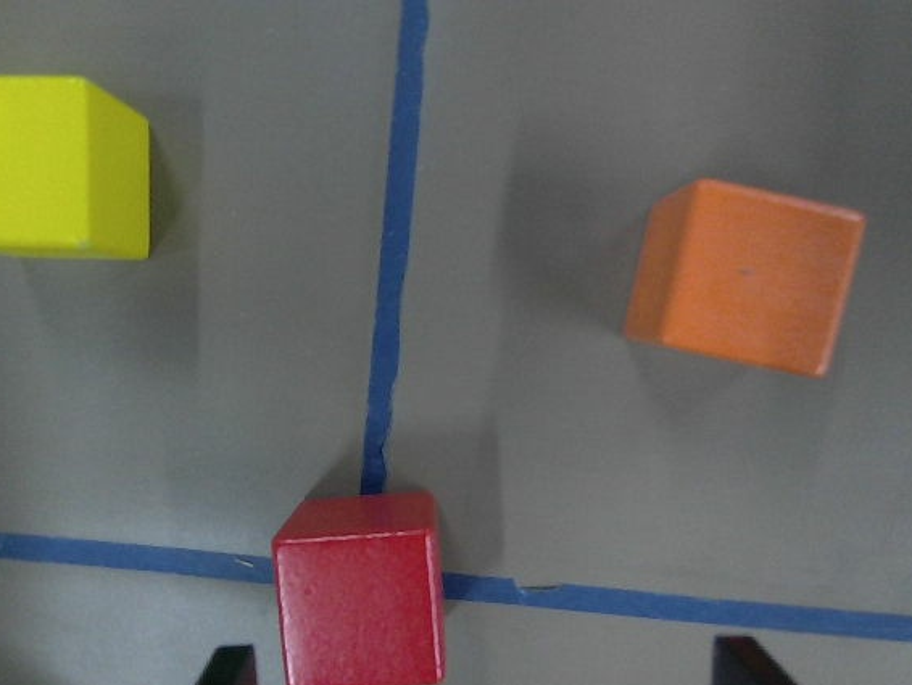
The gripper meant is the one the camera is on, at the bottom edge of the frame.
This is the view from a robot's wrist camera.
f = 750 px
[request] Does aligning the hand with the red block seen at x=358, y=571 involve moving right? Reply YES or NO.
[reply] NO.
[request] Report the distance the red block seen at x=358, y=571 lies ahead of the fingertips along the gripper's heading. (in centimetres) Use a full sentence.
[reply] The forward distance from the fingertips along the approach axis to the red block seen at x=358, y=571 is 6.3cm.
